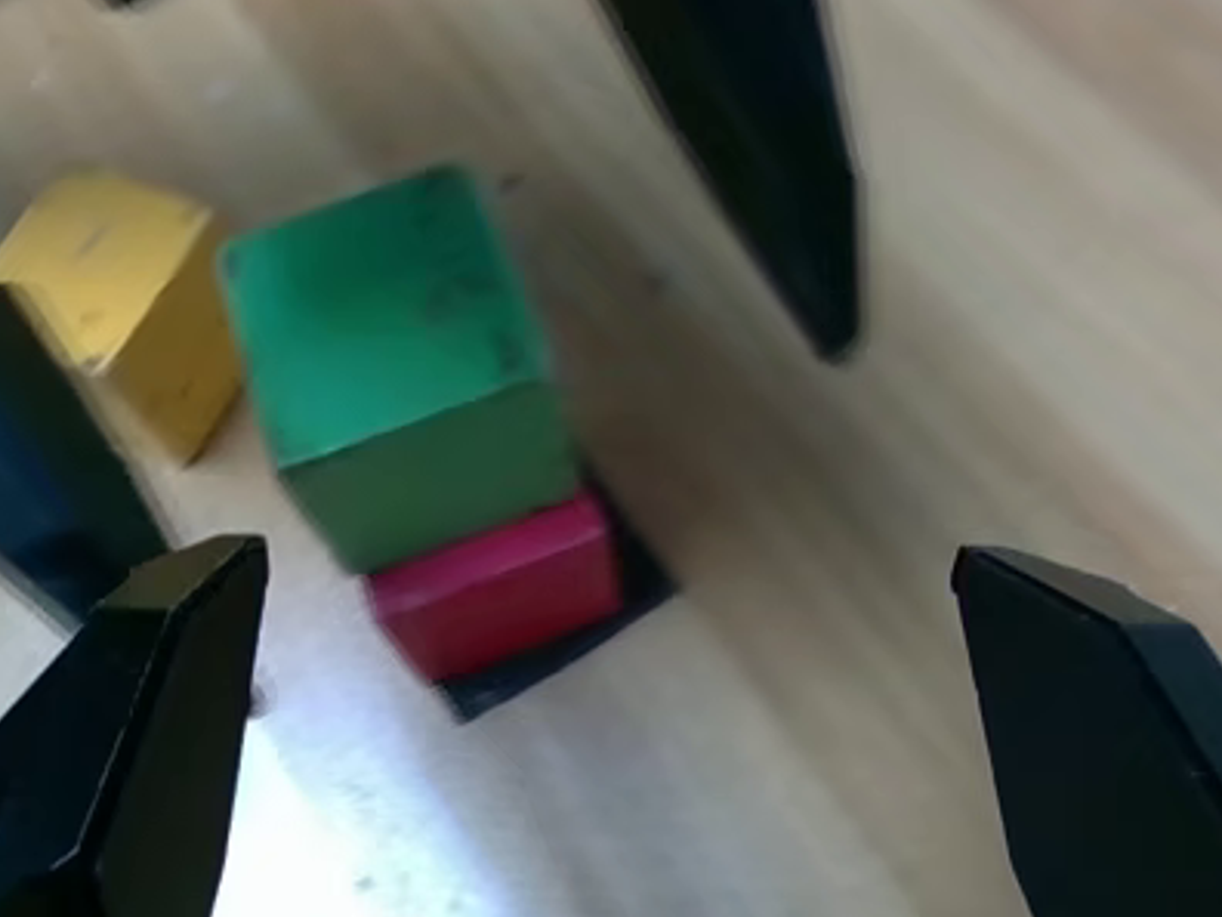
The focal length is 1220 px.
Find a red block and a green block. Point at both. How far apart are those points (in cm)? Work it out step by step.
Red block: at (498, 582), depth: about 19.7 cm
Green block: at (393, 381), depth: about 16.7 cm
Difference across the image: about 3.2 cm
Depth difference = 19.7 - 16.7 = 3.0 cm
Straight-line distance = sqrt(difference across the image^2 + depth difference^2) = sqrt(3.2^2 + 3.0^2) = 4.4 cm
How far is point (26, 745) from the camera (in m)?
0.089
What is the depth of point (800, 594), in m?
0.228
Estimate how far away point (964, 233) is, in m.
0.255
